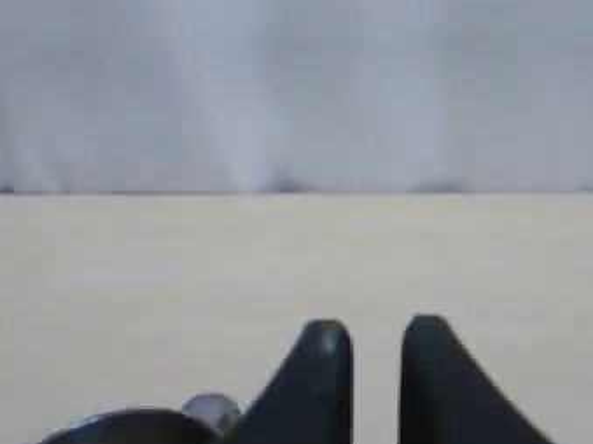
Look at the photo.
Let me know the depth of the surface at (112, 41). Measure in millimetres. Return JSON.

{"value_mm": 600}

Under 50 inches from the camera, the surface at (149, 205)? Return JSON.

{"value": true}

